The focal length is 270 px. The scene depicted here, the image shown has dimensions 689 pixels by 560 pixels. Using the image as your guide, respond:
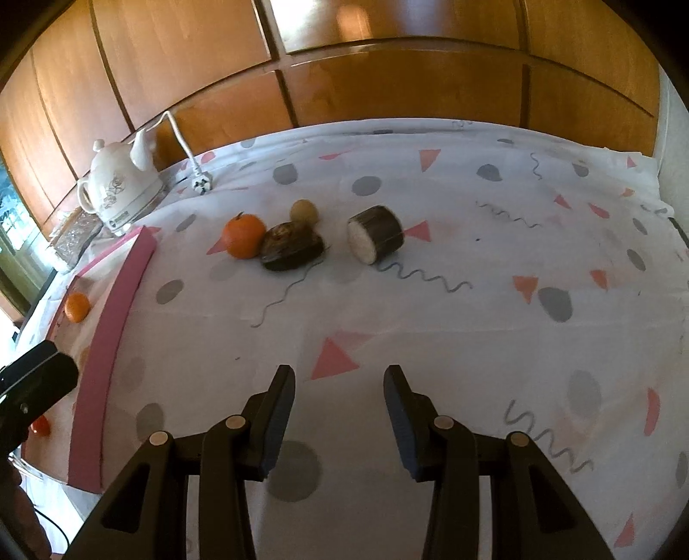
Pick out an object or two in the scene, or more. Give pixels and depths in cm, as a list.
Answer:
- cut cylinder (375,233): 16.4 cm
- small pale fruit (305,211): 21.2 cm
- dark round fruit (291,246): 17.8 cm

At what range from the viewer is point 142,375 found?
0.15 meters

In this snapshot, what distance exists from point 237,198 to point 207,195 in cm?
5.0

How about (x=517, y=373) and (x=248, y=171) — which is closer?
(x=517, y=373)

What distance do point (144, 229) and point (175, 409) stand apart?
23.5 centimetres

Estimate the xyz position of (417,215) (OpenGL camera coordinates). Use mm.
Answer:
(66, 71, -208)

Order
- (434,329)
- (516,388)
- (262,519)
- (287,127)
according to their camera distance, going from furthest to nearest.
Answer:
1. (287,127)
2. (434,329)
3. (516,388)
4. (262,519)

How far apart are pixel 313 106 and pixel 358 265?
0.33 m

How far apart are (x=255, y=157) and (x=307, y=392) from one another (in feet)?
1.29

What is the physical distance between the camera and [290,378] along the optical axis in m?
0.11

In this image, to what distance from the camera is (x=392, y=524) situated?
0.08 m

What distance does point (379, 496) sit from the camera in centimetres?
9.2

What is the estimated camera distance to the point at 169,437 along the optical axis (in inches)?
2.52

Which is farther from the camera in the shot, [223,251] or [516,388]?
[223,251]

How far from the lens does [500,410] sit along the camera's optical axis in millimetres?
105

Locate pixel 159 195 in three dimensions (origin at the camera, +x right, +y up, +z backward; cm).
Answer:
(-33.8, 19.8, -38.9)

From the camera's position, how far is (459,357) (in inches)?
5.04

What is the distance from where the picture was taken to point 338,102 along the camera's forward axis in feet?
1.08
